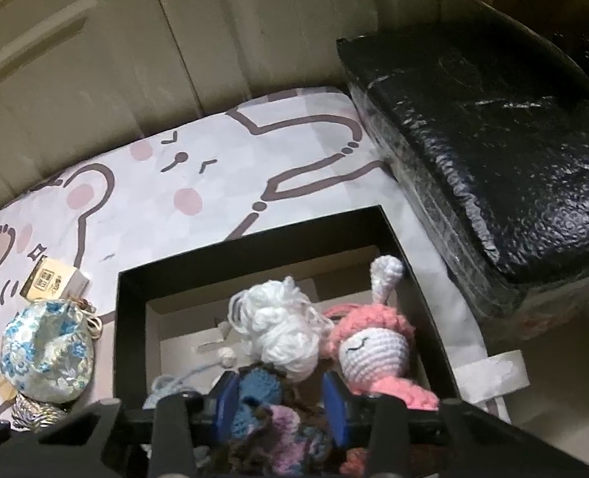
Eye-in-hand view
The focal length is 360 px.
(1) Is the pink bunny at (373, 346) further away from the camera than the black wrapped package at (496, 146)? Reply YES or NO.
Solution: NO
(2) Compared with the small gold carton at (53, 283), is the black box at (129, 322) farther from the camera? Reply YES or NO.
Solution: NO
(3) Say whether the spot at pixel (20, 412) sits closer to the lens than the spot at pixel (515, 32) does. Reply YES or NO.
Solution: YES
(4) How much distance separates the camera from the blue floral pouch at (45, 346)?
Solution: ~0.248 meters
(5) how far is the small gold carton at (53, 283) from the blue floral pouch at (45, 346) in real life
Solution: ~0.089 meters
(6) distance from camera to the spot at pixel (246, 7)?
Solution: ~0.380 meters
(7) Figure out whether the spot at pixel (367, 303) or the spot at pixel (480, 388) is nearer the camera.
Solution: The spot at pixel (480, 388)
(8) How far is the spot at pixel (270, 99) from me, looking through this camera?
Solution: ~0.468 meters
